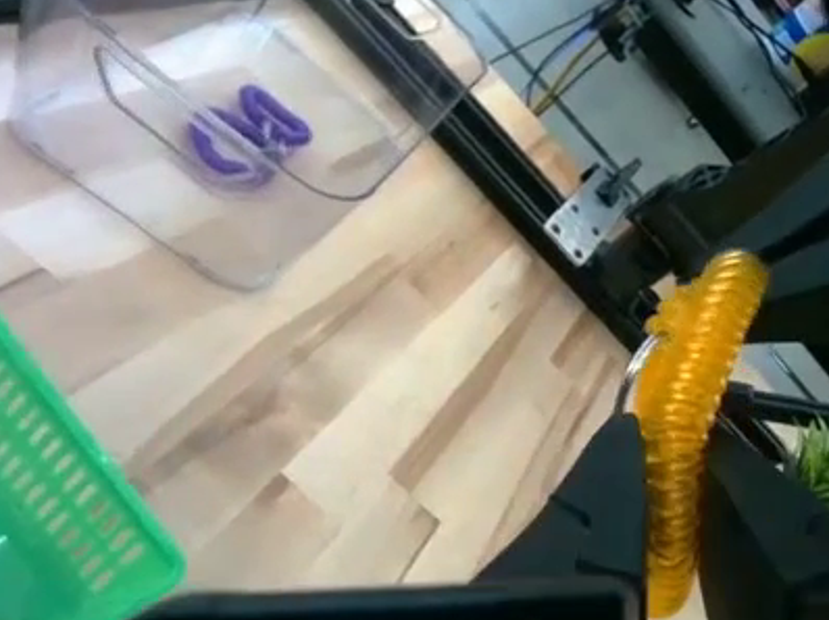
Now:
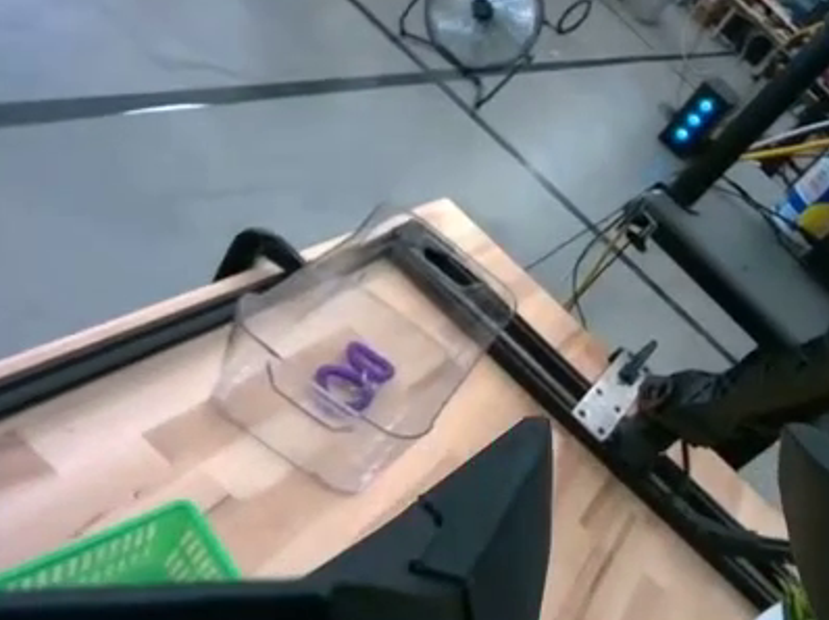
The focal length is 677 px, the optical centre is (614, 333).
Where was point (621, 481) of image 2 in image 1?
[598, 317]
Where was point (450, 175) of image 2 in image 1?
out of view
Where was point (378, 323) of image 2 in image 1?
[286, 73]
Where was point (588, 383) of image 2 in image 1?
[561, 197]
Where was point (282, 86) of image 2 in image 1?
out of view
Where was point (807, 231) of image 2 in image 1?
[804, 65]
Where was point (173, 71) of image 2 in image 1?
out of view
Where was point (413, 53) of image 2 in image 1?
out of view
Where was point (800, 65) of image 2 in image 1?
out of view
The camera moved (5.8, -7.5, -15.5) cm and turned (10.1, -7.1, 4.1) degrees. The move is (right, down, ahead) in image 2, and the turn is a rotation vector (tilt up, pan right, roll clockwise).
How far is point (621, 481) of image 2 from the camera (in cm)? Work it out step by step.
Match in image 1: (598, 317)
Lens distortion: small
With the camera's turn undone = (598, 317) rotated by (-10.1, 7.1, -4.1) degrees = (686, 436)
Parallax in x = 686 - 621 = 65 px
Pixels from centre = 686 - 614 = 72 px
Depth = (focal length * move right - pixels from centre * move ahead) / parallax = (677 * 5.8 - 72 * (-15.5)) / 65 = (3926.6 - (-1116)) / 65 = 5042.6 / 65 = 77.6 cm
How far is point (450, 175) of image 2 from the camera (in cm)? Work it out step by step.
Match in image 1: out of view, so can't triangulate
Estimated depth ~ 264.4 cm
